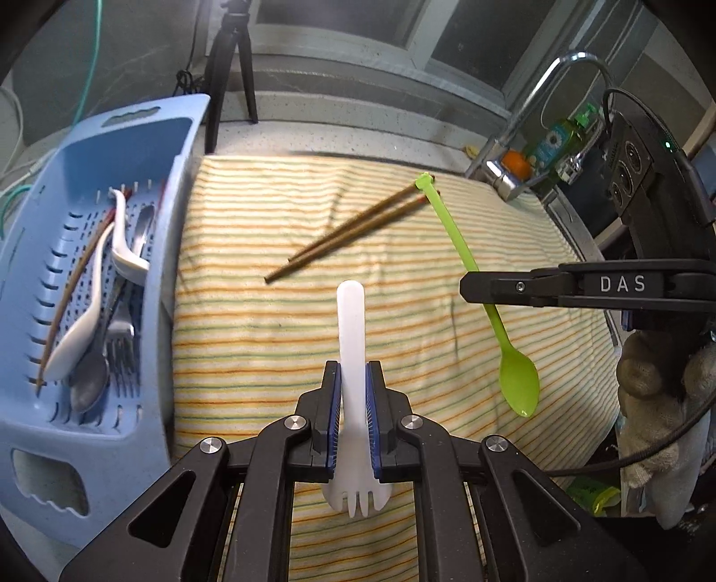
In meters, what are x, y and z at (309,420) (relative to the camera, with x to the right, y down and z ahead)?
(-0.014, 0.040, 0.082)

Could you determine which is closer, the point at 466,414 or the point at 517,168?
the point at 466,414

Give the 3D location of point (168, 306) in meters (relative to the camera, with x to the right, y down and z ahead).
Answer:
(-0.119, 0.006, 0.149)

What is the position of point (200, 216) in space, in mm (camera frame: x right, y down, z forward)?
(-122, -65, 189)

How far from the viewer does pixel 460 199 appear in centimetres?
30.8

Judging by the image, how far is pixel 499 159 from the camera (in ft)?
1.126

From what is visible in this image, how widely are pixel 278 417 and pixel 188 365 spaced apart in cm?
6.4

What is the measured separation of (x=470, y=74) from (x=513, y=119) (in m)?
0.356

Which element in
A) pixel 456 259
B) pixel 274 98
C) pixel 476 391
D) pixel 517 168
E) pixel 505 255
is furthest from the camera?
pixel 517 168

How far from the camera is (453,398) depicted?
0.597 ft

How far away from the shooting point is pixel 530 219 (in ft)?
1.162

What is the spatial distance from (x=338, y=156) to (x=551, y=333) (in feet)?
1.140

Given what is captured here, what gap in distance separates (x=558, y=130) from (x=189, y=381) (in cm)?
75.1

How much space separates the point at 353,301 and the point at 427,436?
7.5 centimetres

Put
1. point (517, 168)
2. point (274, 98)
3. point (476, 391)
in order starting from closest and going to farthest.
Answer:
point (476, 391)
point (274, 98)
point (517, 168)

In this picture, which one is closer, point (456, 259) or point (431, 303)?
point (431, 303)

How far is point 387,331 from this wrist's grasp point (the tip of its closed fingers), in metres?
0.069

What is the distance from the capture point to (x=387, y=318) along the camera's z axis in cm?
19.9

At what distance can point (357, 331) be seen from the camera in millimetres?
127

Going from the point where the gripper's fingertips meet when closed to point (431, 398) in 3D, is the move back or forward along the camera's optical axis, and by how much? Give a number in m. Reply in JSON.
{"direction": "forward", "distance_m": 0.048}

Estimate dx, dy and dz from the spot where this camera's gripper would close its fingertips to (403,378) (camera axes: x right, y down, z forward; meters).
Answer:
(0.034, 0.020, 0.049)

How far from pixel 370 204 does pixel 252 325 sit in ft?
0.522

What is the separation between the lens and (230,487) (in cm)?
6.1

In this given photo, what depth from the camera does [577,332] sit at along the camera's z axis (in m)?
0.262

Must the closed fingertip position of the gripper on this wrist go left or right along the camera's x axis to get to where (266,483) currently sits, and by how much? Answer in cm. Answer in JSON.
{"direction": "left", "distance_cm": 2.1}

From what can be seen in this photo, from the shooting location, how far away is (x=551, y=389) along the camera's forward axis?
0.207m

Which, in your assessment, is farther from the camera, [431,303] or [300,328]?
[431,303]
